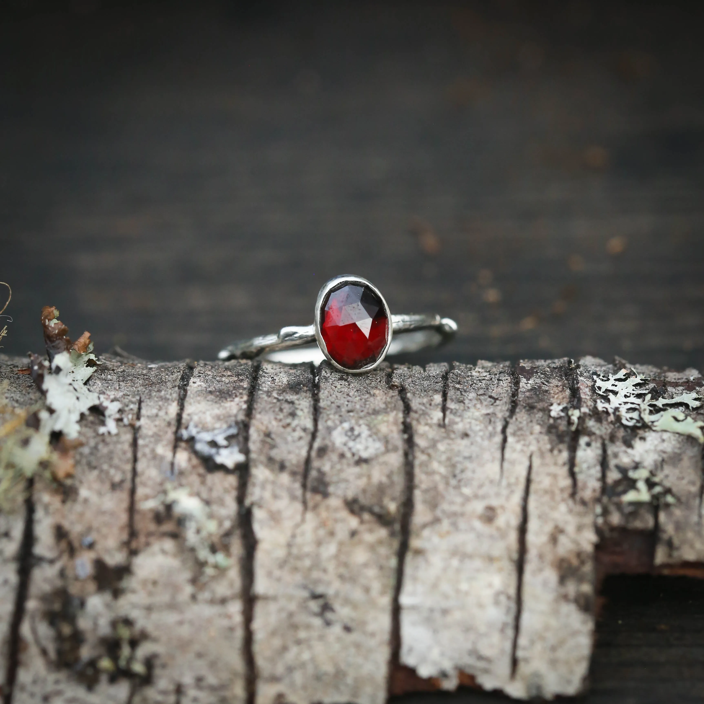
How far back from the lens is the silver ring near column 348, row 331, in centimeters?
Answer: 9.5 cm
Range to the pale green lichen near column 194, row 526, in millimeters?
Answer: 82 mm
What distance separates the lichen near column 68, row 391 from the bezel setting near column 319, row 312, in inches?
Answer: 0.9 in
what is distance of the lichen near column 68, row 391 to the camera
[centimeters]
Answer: 8.7 cm
